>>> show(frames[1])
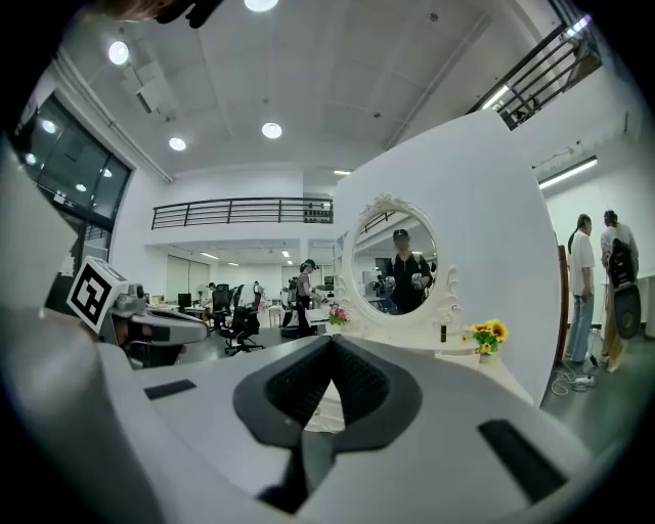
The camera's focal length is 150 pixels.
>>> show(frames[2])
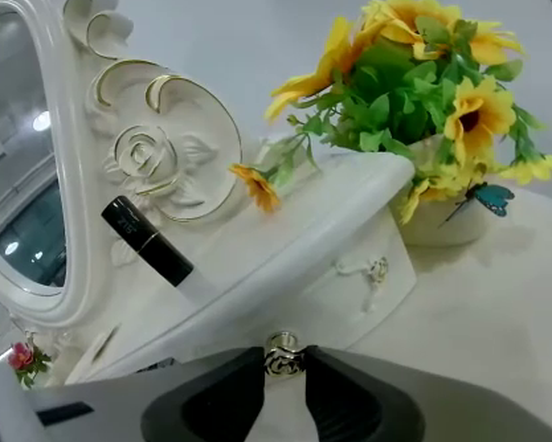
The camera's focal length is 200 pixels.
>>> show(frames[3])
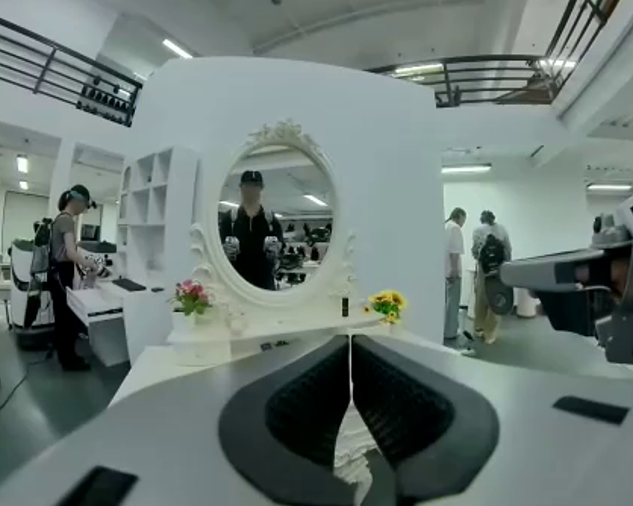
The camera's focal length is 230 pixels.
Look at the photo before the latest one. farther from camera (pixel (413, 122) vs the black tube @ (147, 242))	the black tube @ (147, 242)
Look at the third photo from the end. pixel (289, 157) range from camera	4.45 metres
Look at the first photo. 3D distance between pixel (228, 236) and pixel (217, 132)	3.38 metres
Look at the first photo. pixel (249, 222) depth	4.04 metres
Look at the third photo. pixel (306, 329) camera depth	0.77 metres
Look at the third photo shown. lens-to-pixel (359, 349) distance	0.10 metres
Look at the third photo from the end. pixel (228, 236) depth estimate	3.89 metres
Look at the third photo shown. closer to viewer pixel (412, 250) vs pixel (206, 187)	pixel (206, 187)
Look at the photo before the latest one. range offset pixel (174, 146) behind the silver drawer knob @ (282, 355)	0.07 metres
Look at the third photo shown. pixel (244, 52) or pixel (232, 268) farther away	pixel (244, 52)
